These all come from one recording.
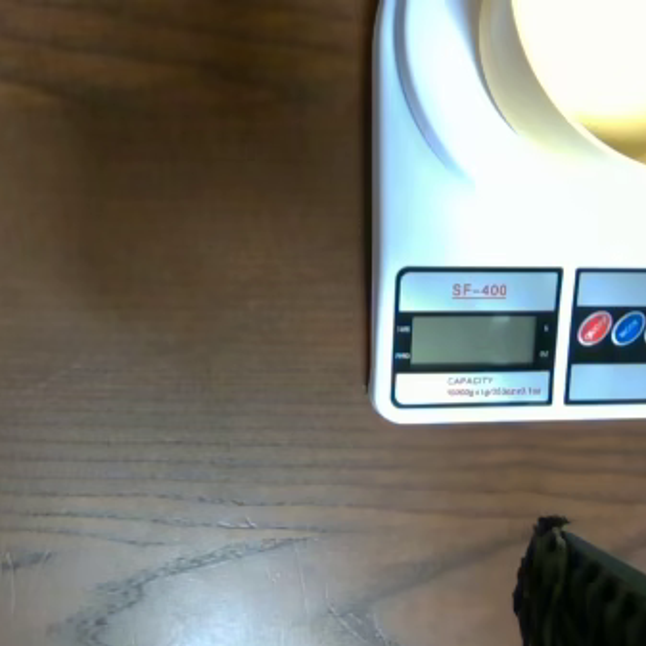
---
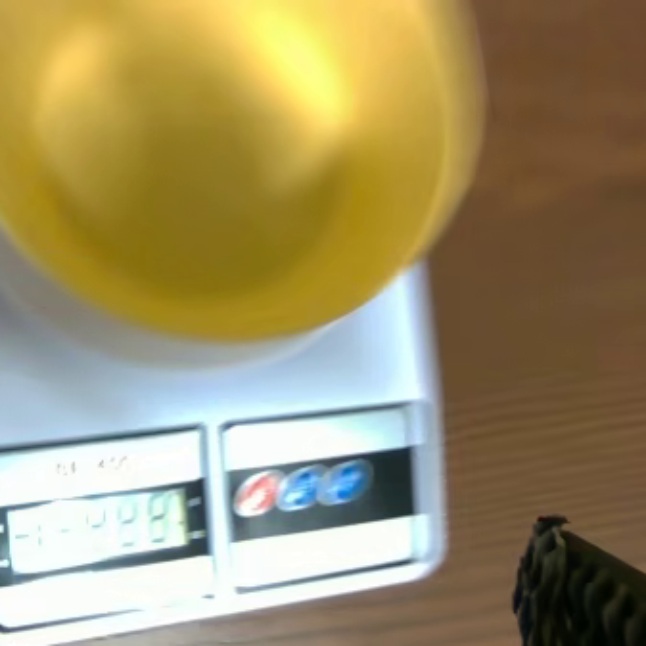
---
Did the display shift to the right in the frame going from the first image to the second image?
no
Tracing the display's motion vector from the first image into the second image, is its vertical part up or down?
down
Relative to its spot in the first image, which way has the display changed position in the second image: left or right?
left
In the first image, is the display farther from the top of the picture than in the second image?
no
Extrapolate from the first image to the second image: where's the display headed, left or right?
left
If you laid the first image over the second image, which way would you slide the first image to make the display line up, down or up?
down
